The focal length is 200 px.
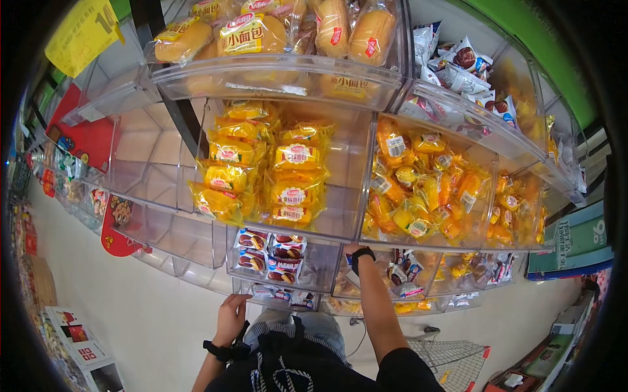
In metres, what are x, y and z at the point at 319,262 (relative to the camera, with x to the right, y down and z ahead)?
(0.028, 0.242, 0.765)

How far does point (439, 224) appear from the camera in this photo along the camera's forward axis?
37.6 cm

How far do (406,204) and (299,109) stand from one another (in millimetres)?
289

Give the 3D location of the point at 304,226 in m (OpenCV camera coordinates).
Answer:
(-0.016, 0.048, 0.376)

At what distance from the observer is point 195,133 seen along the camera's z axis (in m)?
0.30

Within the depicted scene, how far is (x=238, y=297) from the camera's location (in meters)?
0.38

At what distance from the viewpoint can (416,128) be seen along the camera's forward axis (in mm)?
416

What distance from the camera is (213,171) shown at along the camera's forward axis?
0.986ft

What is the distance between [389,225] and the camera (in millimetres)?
389

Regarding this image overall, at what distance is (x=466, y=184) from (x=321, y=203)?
328 millimetres

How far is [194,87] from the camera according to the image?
0.19m

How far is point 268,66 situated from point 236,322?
0.44 m

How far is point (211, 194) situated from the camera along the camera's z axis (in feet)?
0.96

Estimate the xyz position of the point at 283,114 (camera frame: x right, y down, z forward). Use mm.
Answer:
(-61, -183, 396)

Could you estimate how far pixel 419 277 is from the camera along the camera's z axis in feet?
1.95
